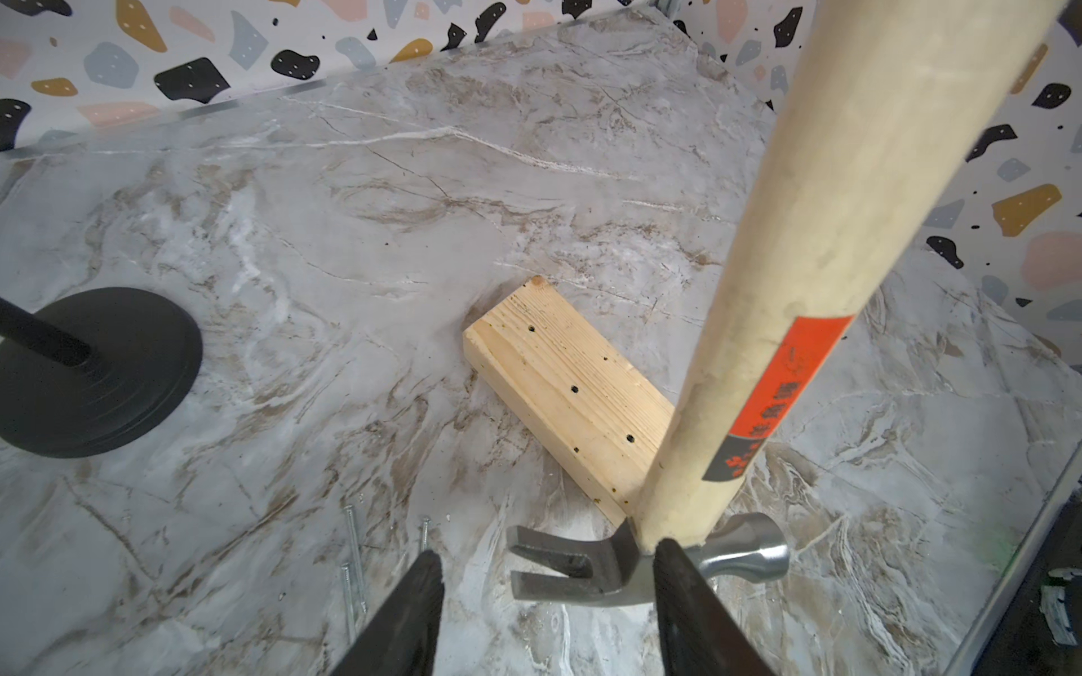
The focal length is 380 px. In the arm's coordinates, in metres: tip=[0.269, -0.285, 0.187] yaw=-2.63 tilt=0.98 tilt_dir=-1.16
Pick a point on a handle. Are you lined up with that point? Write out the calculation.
Handle: at (910, 69)
Where the gripper would land, going straight down: (494, 571)
Gap right in the image ≈ 0.048 m
Gap up in the image ≈ 0.065 m
Image right, in the arm's axes = (cos(yaw), sin(yaw)) = (cos(-2.63), sin(-2.63)) = (-0.872, -0.490)
Image up, in the arm's axes = (-sin(yaw), cos(yaw)) = (0.490, -0.872)
Move = gap right * image right + gap up * image up = 0.048 * (-0.872, -0.490) + 0.065 * (0.490, -0.872) = (-0.010, -0.080) m
New position = tip + move = (0.269, -0.285) + (-0.010, -0.080) = (0.259, -0.365) m
Distance to move = sqrt((-0.010)^2 + (-0.080)^2) = 0.081 m
Lined up (within 0.02 m)? 0.081 >= 0.02, so no
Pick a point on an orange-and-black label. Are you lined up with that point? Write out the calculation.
Orange-and-black label: at (809, 341)
Where the gripper would land, going straight down: (494, 571)
Gap right in the image ≈ 0.060 m
Gap up in the image ≈ 0.044 m
Image right, in the arm's axes = (cos(yaw), sin(yaw)) = (cos(-2.63), sin(-2.63)) = (-0.872, -0.490)
Image up, in the arm's axes = (-sin(yaw), cos(yaw)) = (0.490, -0.872)
Move = gap right * image right + gap up * image up = 0.060 * (-0.872, -0.490) + 0.044 * (0.490, -0.872) = (-0.031, -0.068) m
New position = tip + move = (0.269, -0.285) + (-0.031, -0.068) = (0.238, -0.353) m
Distance to move = sqrt((-0.031)^2 + (-0.068)^2) = 0.075 m
Lined up (within 0.02 m)? 0.075 >= 0.02, so no
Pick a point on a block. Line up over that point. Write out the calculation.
Block: at (588, 404)
Where the gripper would land, going straight down: (494, 571)
Gap right in the image ≈ 0.056 m
Gap up in the image ≈ 0.092 m
Image right, in the arm's axes = (cos(yaw), sin(yaw)) = (cos(-2.63), sin(-2.63)) = (-0.872, -0.490)
Image up, in the arm's axes = (-sin(yaw), cos(yaw)) = (0.490, -0.872)
Move = gap right * image right + gap up * image up = 0.056 * (-0.872, -0.490) + 0.092 * (0.490, -0.872) = (-0.004, -0.108) m
New position = tip + move = (0.269, -0.285) + (-0.004, -0.108) = (0.265, -0.393) m
Distance to move = sqrt((-0.004)^2 + (-0.108)^2) = 0.108 m
Lined up before the move (within 0.02 m)? 0.108 >= 0.02, so no
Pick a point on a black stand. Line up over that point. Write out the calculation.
Black stand: at (99, 360)
Where the gripper would land, going straight down: (494, 571)
Gap right in the image ≈ -0.264 m
Gap up in the image ≈ 0.115 m
Image right, in the arm's axes = (cos(yaw), sin(yaw)) = (cos(-2.63), sin(-2.63)) = (-0.872, -0.490)
Image up, in the arm's axes = (-sin(yaw), cos(yaw)) = (0.490, -0.872)
Move = gap right * image right + gap up * image up = -0.264 * (-0.872, -0.490) + 0.115 * (0.490, -0.872) = (0.287, 0.029) m
New position = tip + move = (0.269, -0.285) + (0.287, 0.029) = (0.556, -0.256) m
Distance to move = sqrt(0.287^2 + 0.029^2) = 0.288 m
Lined up before the move (within 0.02 m)? 0.288 >= 0.02, so no
